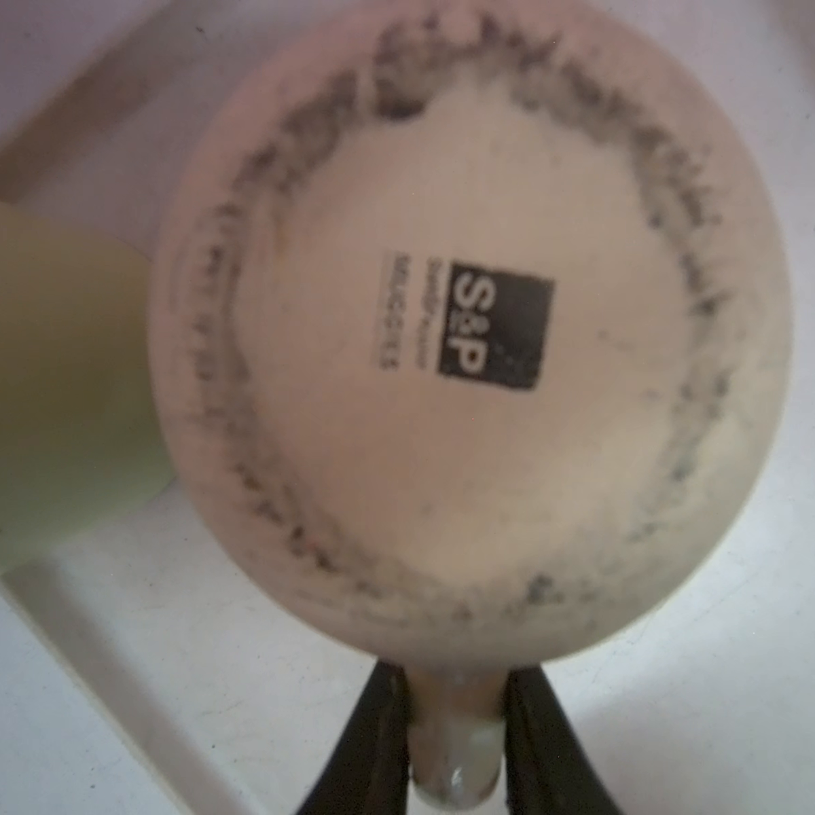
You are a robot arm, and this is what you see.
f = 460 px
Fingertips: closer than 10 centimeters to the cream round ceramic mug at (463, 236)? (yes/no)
yes
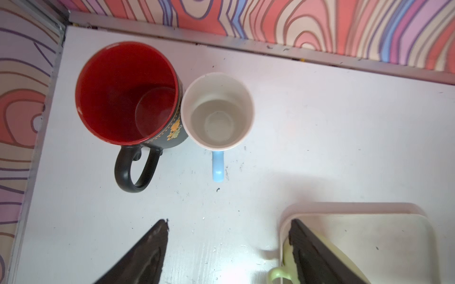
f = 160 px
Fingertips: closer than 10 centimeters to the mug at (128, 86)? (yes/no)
no
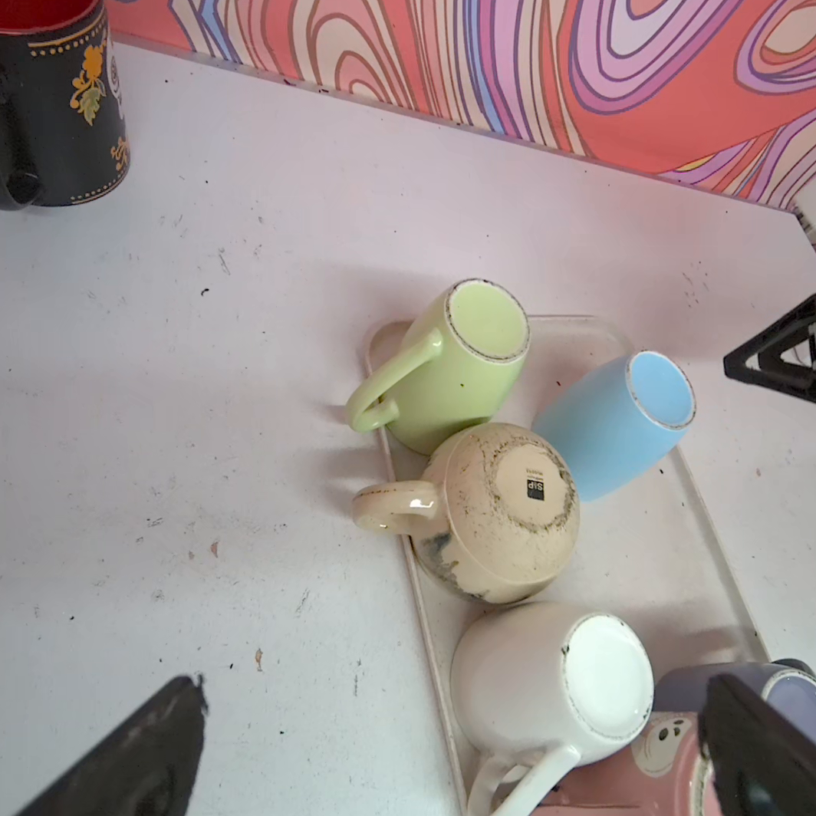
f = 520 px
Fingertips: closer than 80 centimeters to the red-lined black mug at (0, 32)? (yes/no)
yes
